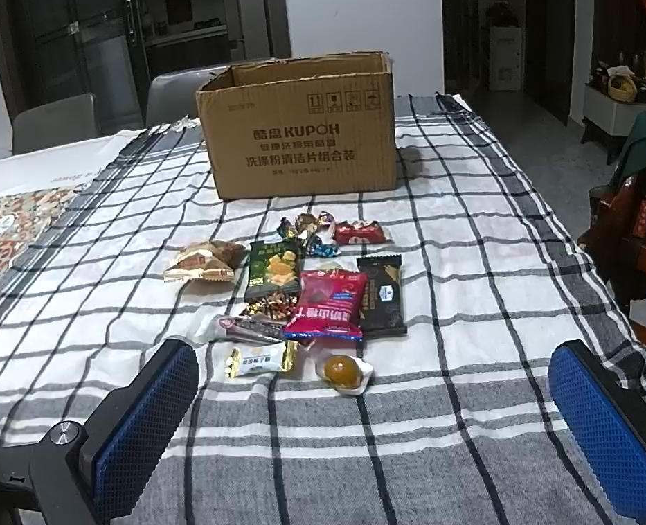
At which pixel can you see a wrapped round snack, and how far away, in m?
[343, 372], 0.292 m

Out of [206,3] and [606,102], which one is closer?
[606,102]

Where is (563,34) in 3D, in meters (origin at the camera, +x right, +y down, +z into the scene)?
(1.666, -1.580, 2.326)

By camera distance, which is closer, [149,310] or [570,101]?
[149,310]

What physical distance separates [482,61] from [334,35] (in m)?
2.382

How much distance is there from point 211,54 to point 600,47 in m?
3.056

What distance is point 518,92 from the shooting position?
324.6cm

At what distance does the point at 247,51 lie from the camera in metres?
1.710

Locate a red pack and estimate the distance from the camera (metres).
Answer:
(327, 305), 0.332 metres

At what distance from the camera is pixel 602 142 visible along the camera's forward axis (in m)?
2.142

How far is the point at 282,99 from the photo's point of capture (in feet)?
1.500

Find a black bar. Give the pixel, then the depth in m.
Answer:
(381, 295), 0.355 m

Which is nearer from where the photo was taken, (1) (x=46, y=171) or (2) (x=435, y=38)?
(1) (x=46, y=171)

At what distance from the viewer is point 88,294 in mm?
422

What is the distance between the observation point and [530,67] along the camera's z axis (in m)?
2.986

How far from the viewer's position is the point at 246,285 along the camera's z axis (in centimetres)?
39.5

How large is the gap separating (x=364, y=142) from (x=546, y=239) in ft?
0.766

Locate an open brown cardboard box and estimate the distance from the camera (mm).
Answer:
[299,132], 482 mm

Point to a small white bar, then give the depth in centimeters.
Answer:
(261, 359), 30.9 centimeters

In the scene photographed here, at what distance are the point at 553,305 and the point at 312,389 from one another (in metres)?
0.208

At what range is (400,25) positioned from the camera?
1413 millimetres

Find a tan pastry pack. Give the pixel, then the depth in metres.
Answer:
[202,261], 0.393 metres

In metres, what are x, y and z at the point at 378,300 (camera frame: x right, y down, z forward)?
(0.045, 0.032, 0.350)
